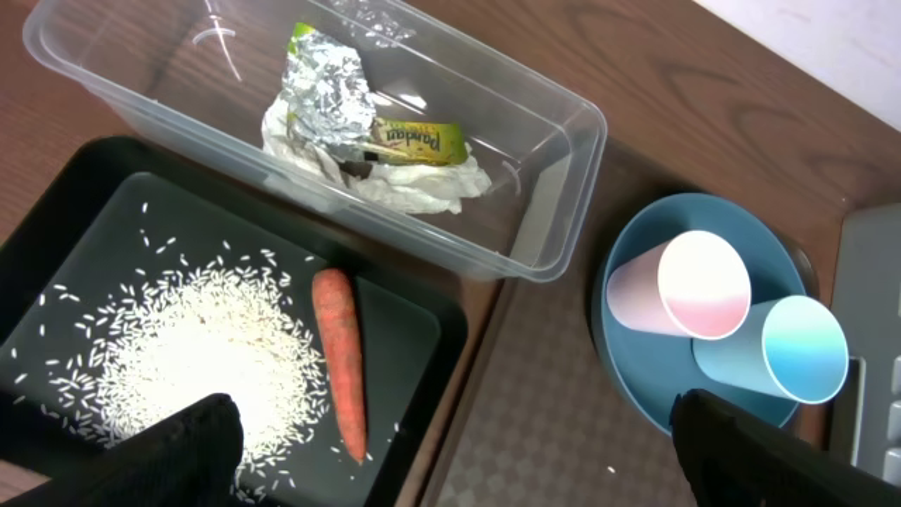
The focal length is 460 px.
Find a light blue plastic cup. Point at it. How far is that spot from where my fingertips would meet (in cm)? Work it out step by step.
Where the fingertips would meet: at (449, 416), depth ≈ 9.5 cm
Light blue plastic cup: at (796, 361), depth ≈ 35.1 cm
Ahead = object depth − fingertip depth = 35.1 − 9.5 = 25.6 cm
Right of the fingertips ≈ 26.6 cm
Down from the fingertips ≈ 4.9 cm
Total distance = √(ahead² + right² + down²) = √(25.6² + 26.6² + 4.9²) = 37.2 cm
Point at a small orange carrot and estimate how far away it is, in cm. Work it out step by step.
Pixel: (332, 295)
Opposite edges: (327, 269), (364, 457)
Size in the image = √((364 − 327)² + (457 − 269)²) = 192 px
Actual size ≈ 12.9 cm
Depth = focal length × actual size / size in the image = 460 × 12.9 / 192 = 30.9 cm
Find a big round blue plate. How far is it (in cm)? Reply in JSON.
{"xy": [649, 359], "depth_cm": 38.7}
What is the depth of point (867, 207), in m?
0.498
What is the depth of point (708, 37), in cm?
48.6
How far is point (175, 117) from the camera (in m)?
0.237
